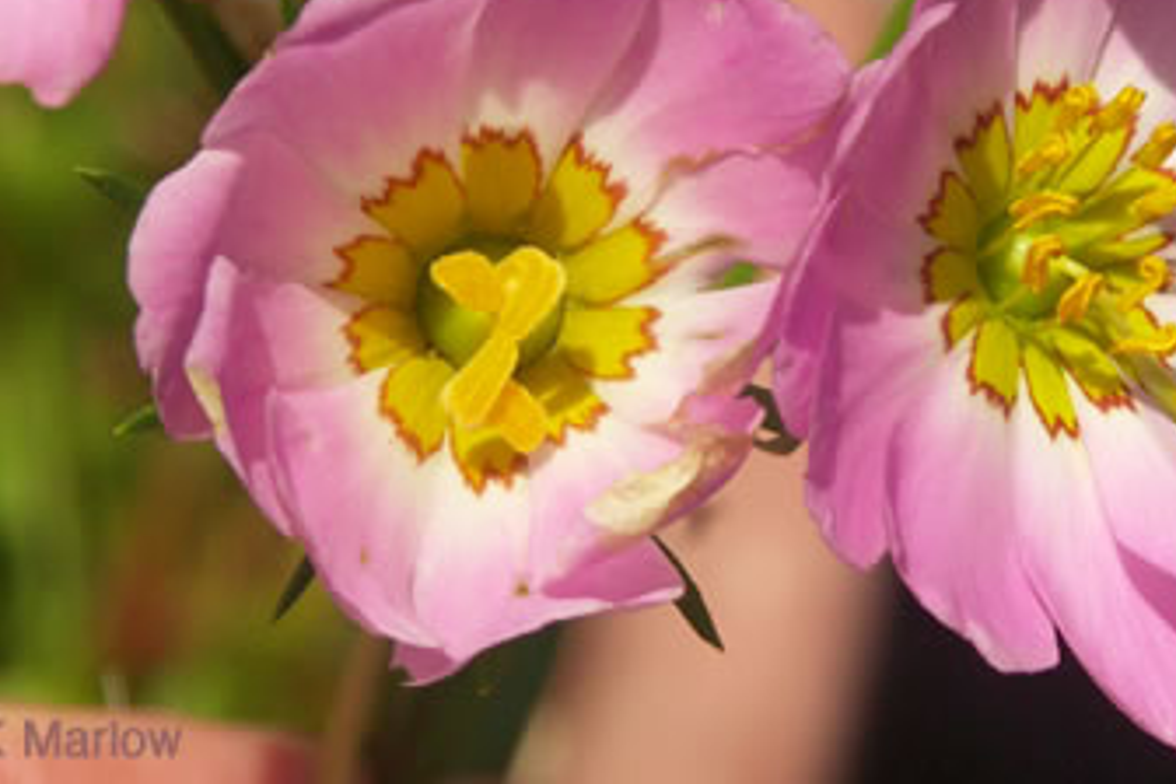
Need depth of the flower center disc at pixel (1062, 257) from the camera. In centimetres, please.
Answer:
17.3 cm.
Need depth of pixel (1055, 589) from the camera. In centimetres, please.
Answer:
16.2 cm.
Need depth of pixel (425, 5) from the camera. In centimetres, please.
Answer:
15.3 cm.
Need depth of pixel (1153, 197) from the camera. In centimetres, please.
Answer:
17.4 cm.
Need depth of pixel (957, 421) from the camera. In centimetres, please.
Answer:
16.4 cm.
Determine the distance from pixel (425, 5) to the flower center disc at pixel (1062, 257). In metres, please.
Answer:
0.037 m.
